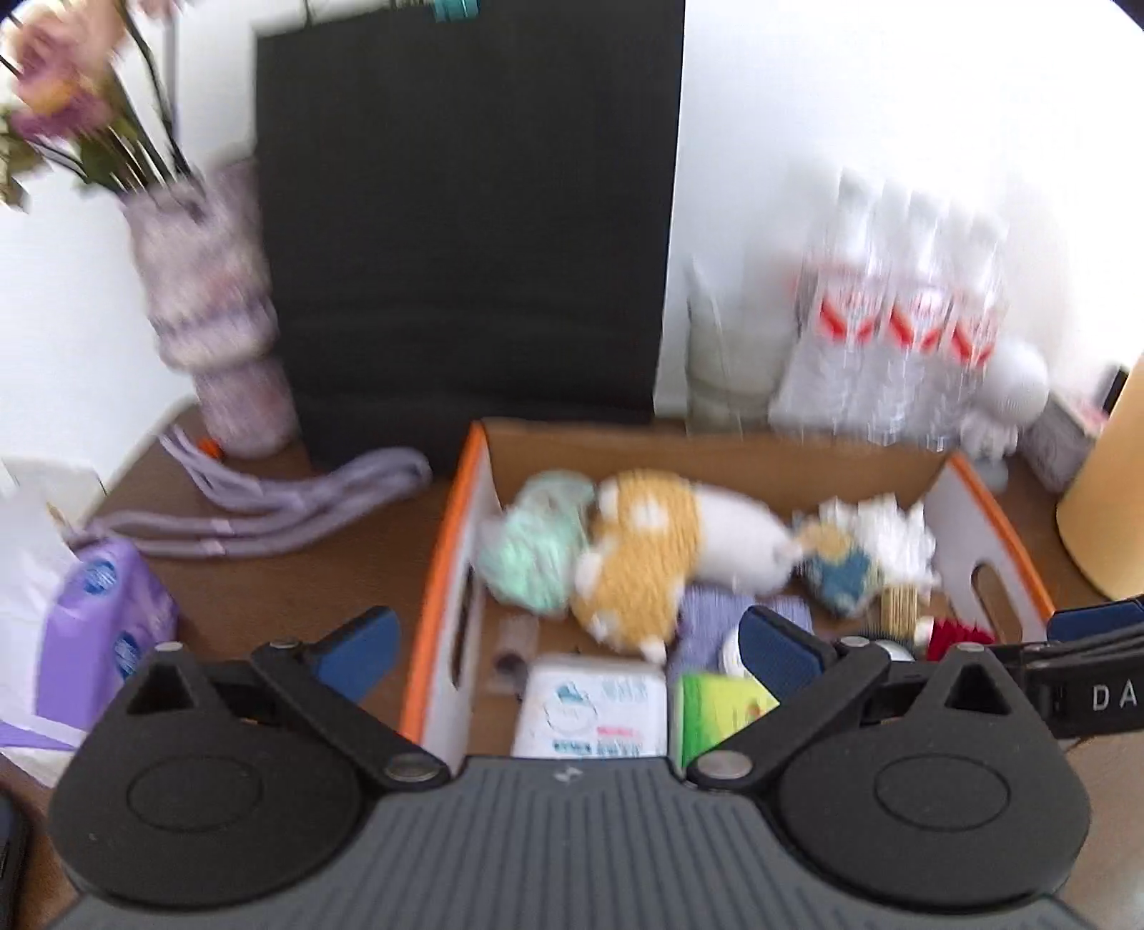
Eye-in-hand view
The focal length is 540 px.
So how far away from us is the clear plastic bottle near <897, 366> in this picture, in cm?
35.6cm

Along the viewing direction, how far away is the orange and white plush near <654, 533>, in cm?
27.0cm

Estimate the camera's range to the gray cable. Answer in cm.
32.9cm

